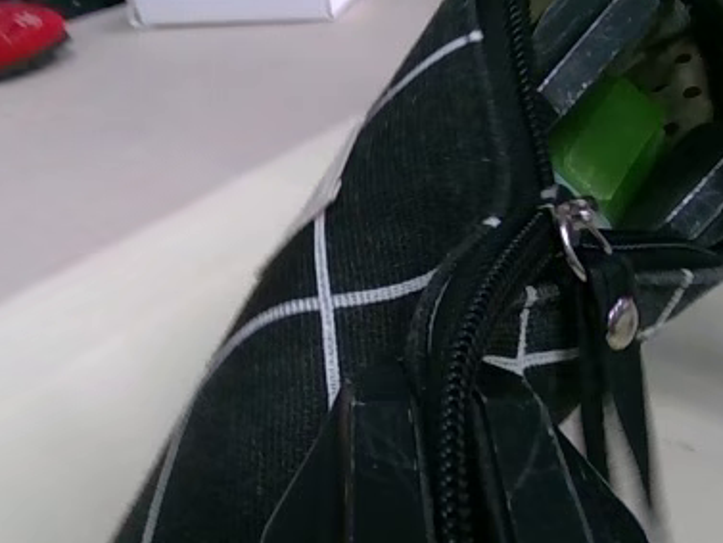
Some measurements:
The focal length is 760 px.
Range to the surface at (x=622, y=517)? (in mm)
67 millimetres.
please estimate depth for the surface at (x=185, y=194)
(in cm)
33.6 centimetres.
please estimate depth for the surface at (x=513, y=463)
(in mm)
69 millimetres.
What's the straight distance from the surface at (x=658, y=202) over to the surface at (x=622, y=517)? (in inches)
2.9 inches.
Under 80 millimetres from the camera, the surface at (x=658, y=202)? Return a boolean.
False
